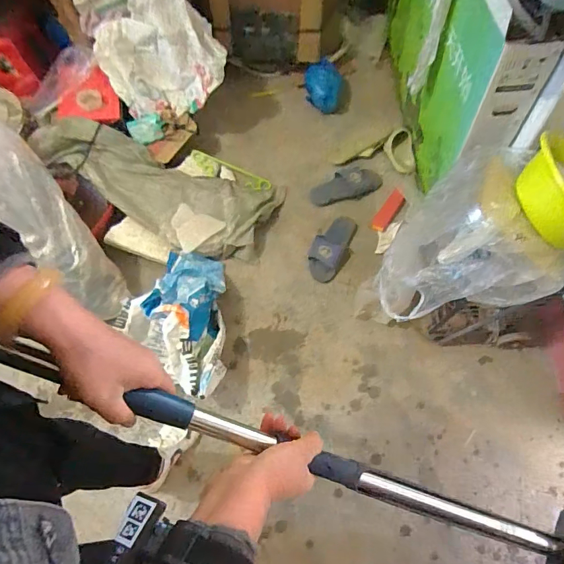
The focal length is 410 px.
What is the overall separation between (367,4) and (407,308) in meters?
1.44

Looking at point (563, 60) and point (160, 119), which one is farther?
point (160, 119)

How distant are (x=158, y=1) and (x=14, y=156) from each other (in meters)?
0.75

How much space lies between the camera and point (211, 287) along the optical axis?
135.0 cm

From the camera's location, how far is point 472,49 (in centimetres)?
126.2

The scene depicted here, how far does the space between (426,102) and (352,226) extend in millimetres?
466

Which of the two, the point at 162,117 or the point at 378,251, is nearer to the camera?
the point at 378,251

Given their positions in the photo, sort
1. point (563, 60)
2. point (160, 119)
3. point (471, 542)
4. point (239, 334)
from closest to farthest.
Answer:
1. point (563, 60)
2. point (471, 542)
3. point (239, 334)
4. point (160, 119)

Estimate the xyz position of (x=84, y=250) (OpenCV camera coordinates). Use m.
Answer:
(-0.643, -0.085, 1.453)

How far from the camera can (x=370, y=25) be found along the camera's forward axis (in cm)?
193.1

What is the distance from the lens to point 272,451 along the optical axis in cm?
41.3

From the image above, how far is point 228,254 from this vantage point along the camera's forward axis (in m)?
1.56

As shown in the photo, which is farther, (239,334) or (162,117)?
(162,117)

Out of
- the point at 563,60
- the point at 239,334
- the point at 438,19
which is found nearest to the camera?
the point at 563,60

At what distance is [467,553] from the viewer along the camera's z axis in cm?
107.4

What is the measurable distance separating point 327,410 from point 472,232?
2.344 ft

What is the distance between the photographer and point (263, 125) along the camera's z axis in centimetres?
193.8

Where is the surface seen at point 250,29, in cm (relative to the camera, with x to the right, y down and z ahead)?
(-10.9, -99.4, 185.6)

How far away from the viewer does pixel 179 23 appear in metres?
1.63

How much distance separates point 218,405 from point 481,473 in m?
0.87

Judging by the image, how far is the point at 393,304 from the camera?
4.104ft

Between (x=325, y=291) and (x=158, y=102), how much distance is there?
0.97 meters

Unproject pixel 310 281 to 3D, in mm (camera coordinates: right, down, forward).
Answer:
(112, 10, 1520)
